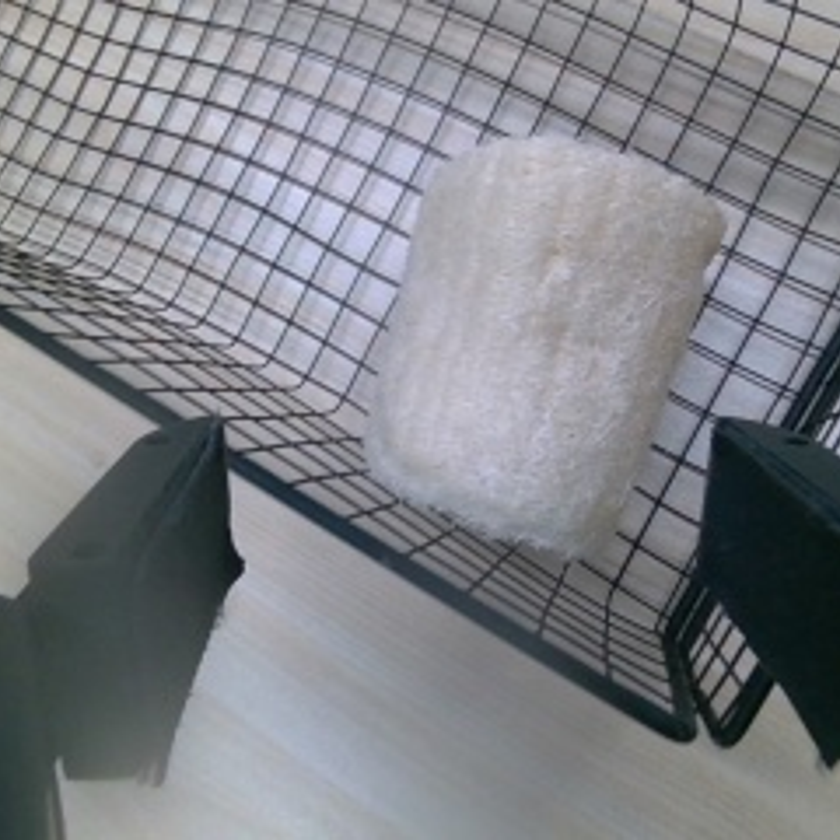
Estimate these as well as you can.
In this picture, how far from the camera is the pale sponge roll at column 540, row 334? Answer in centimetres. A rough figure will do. about 14 centimetres
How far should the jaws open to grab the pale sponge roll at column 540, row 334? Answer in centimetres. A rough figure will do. about 6 centimetres
